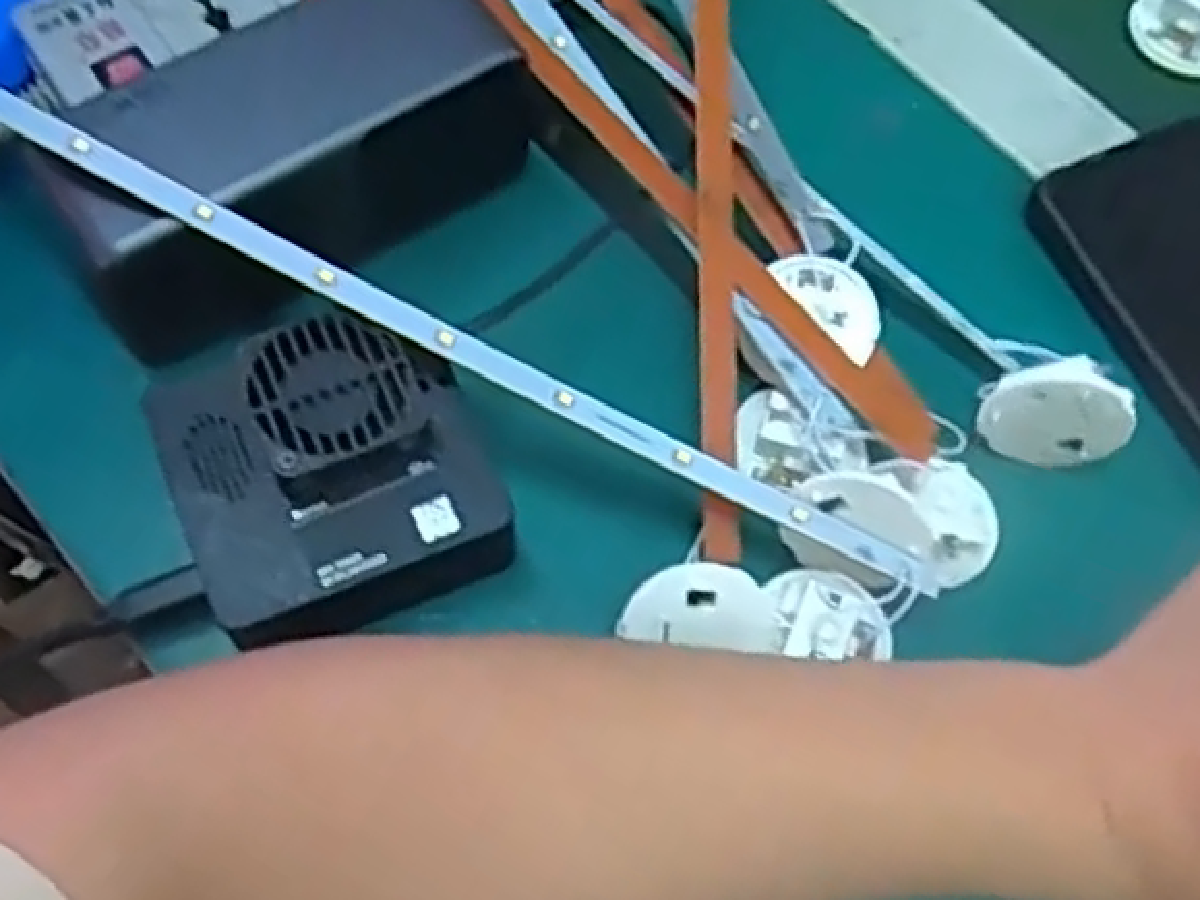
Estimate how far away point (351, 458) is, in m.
0.286
